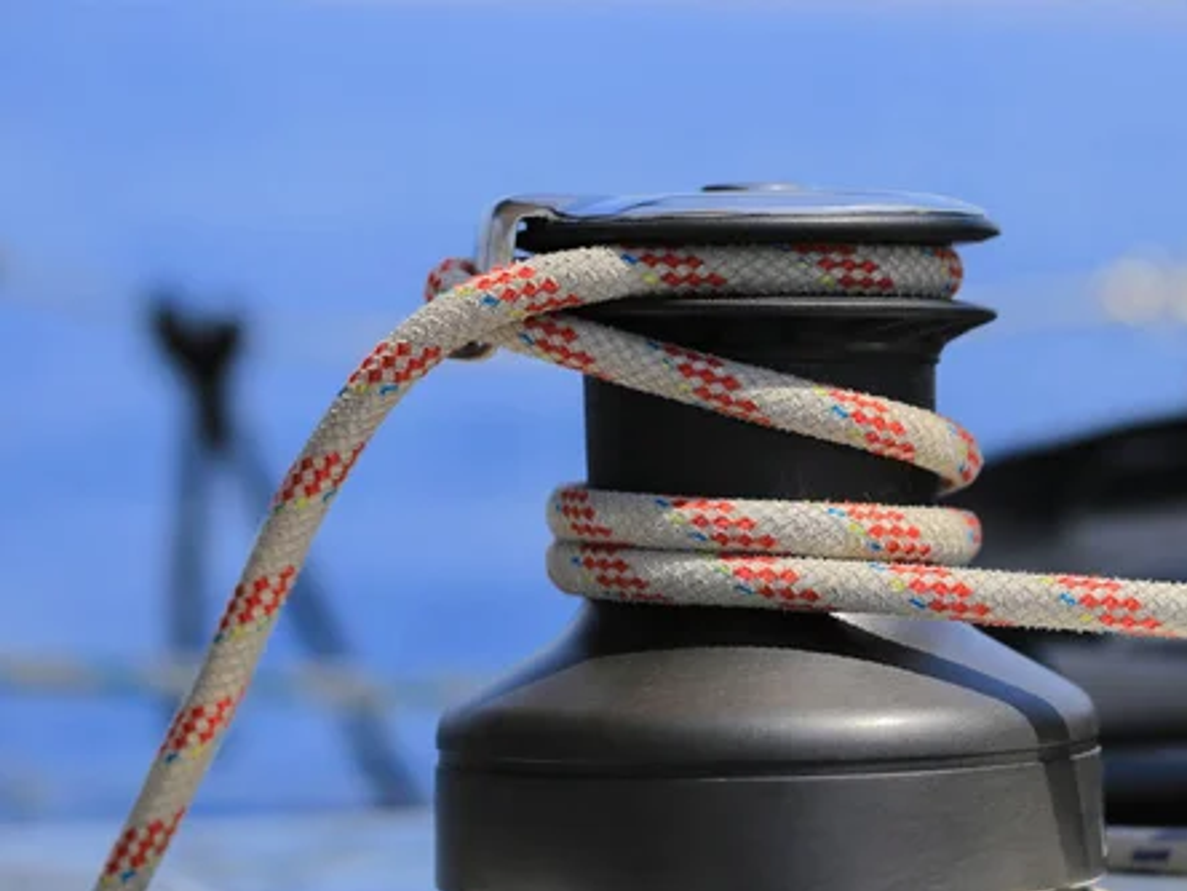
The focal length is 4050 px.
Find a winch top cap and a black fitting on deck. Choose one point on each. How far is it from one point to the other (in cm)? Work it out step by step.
Winch top cap: pixel (728, 220), depth ~ 86.1 cm
Black fitting on deck: pixel (768, 694), depth ~ 85.3 cm
Difference across the image ~ 10.1 cm
Depth difference = 86.1 - 85.3 = 0.8 cm
Straight-line distance = sqrt(difference across the image**2 + depth difference**2) = sqrt(10.1**2 + 0.8**2) = 10.1 cm
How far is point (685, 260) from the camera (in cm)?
86.4
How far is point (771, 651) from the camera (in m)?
0.864
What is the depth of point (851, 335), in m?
0.879
